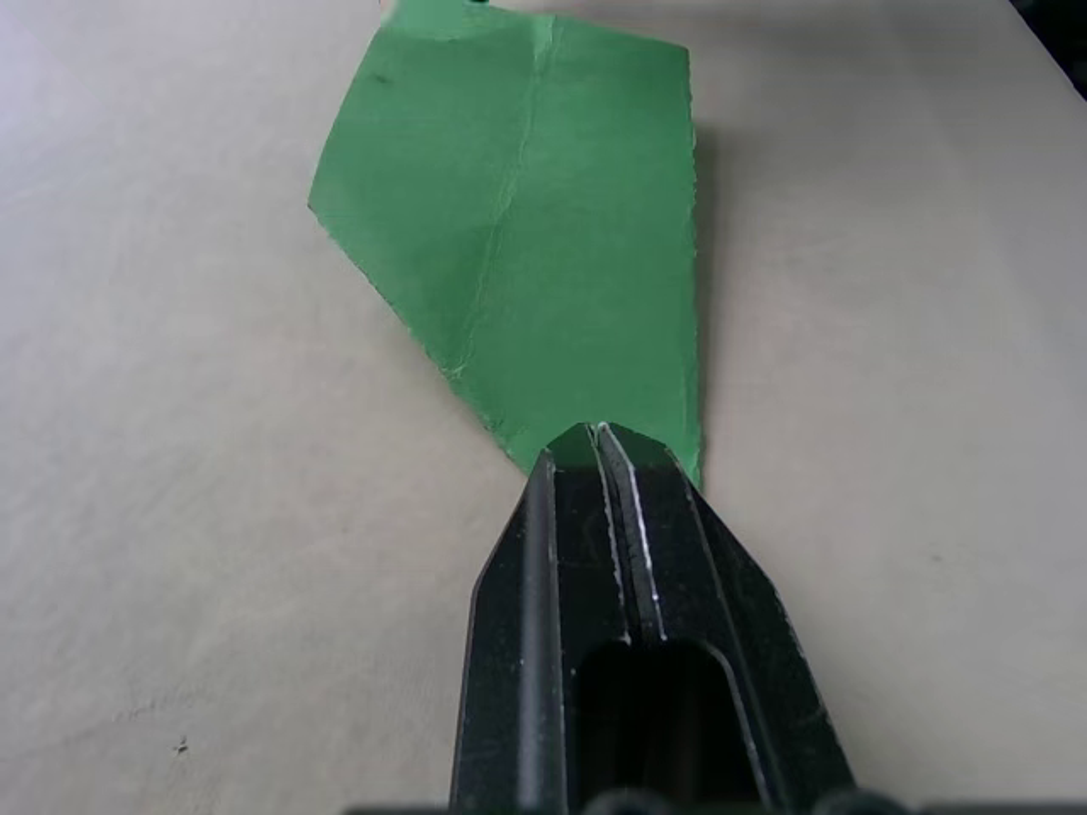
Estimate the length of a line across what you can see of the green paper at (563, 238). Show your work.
Actual span ≈ 6.7 cm
Opposite edges: (339, 244), (691, 235)
Apparent span = √((691 − 339)² + (244 − 235)²) = 352 px
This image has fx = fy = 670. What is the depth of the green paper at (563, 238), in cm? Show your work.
Depth = focal length × actual span ÷ apparent span = 670 × 6.7 ÷ 352 = 12.8 cm
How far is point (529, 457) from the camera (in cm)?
10.6
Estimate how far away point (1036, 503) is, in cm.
10.4
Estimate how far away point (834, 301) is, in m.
0.131
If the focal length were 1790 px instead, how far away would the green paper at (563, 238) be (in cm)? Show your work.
Depth = focal length × actual span ÷ apparent span = 1790 × 6.7 ÷ 352 = 34.1 cm
